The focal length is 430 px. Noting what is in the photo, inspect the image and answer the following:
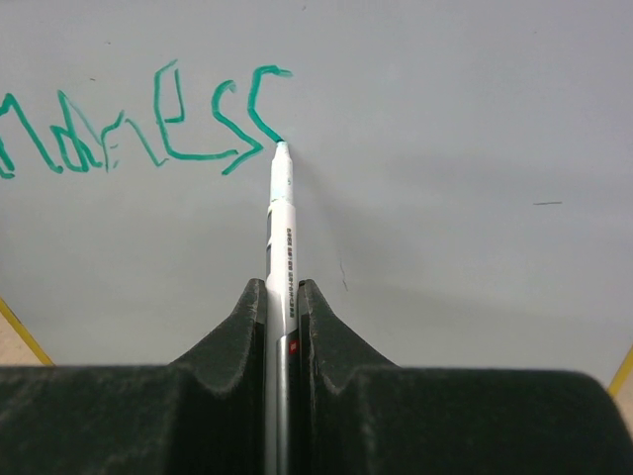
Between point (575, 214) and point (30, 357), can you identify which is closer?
point (575, 214)

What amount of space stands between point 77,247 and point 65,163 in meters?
0.046

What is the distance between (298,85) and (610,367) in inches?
9.19

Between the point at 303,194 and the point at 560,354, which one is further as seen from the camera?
the point at 560,354

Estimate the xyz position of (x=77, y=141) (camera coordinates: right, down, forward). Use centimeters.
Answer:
(-9.6, -3.9, 16.6)

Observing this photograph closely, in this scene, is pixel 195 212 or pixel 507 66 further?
pixel 195 212

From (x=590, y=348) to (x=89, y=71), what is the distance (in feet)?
0.894

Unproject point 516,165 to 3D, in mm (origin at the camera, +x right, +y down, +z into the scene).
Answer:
(77, -28, 170)

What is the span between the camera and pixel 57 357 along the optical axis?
25.4cm

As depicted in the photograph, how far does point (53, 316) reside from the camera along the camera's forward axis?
0.230 m

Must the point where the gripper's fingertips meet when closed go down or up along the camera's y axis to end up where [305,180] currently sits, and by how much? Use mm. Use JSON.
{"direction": "up", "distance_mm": 51}

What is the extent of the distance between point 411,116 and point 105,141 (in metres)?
0.119

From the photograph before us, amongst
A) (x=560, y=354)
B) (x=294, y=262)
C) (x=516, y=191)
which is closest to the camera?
(x=294, y=262)

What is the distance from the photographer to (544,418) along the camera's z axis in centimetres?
3.2

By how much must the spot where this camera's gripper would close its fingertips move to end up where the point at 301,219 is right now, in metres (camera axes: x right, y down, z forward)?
(0.005, -0.036, 0.040)

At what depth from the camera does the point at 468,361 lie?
0.247m

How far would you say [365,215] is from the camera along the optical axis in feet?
0.608

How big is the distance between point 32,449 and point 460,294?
20.6 cm

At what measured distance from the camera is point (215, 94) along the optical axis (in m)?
0.155

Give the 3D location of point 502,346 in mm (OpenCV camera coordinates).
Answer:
(101, 60, 239)

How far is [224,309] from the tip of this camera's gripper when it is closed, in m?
0.087

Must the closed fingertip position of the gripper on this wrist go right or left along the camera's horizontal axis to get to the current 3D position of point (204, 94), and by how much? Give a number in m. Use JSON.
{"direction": "left", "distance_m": 0.030}

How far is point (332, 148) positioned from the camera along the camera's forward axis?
0.167 m

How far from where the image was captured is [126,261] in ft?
0.670

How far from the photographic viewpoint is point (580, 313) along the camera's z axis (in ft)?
0.721

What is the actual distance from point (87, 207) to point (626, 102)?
0.702ft

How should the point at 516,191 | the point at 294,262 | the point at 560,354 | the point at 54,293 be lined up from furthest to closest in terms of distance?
the point at 560,354
the point at 54,293
the point at 516,191
the point at 294,262
